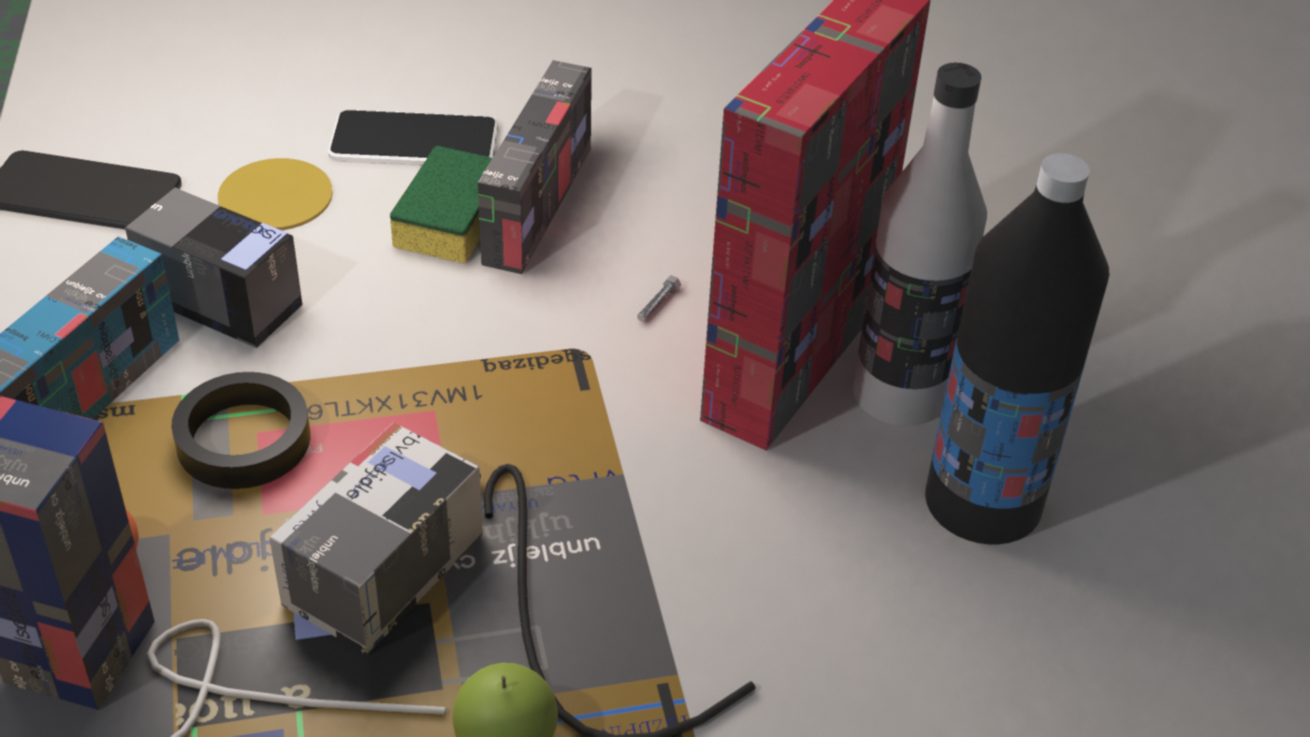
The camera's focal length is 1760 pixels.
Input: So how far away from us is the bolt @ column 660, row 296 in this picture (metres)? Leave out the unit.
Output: 1.46
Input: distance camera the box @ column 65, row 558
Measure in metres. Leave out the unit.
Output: 1.06
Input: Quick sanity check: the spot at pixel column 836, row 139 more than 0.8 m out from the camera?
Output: yep
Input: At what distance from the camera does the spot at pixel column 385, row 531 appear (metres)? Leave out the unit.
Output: 1.18
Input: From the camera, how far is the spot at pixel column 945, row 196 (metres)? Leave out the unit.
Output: 1.23
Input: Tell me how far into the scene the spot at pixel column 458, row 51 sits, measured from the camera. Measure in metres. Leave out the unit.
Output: 1.72
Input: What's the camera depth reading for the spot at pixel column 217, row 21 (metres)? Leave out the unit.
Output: 1.74
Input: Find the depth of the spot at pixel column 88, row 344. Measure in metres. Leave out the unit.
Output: 1.31
